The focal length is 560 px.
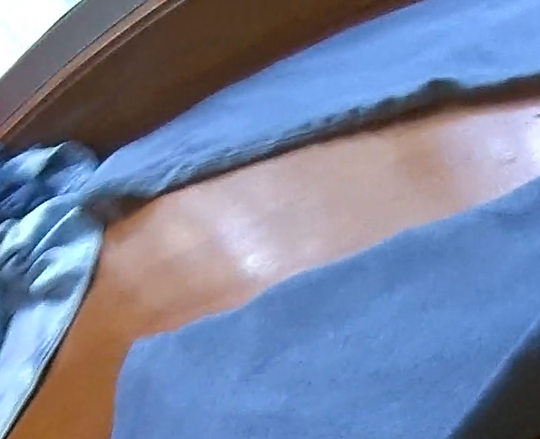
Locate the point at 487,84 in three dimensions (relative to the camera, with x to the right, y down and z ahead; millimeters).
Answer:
(110, -75, 271)

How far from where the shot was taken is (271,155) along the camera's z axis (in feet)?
1.162

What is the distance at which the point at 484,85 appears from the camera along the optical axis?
0.272 meters

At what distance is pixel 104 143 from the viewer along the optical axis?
53.9 centimetres

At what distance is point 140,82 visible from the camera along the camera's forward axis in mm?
496

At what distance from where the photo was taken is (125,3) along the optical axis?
1.800ft

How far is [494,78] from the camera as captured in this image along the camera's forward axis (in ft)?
0.887

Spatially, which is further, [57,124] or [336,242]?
[57,124]

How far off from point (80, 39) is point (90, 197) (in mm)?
240

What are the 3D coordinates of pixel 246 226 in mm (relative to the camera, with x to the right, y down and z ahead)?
(-13, 4, 309)

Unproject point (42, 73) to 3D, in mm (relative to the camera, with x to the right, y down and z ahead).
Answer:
(-275, -181, 610)

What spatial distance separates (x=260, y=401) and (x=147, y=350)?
0.286 ft

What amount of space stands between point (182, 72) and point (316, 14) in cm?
12.8

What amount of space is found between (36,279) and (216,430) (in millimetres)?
257

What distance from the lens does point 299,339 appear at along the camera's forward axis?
212 mm

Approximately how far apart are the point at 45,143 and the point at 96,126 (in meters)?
0.068

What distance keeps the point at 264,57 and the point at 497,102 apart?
0.813 feet

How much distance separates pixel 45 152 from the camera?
524 millimetres

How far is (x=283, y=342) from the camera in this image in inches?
8.51
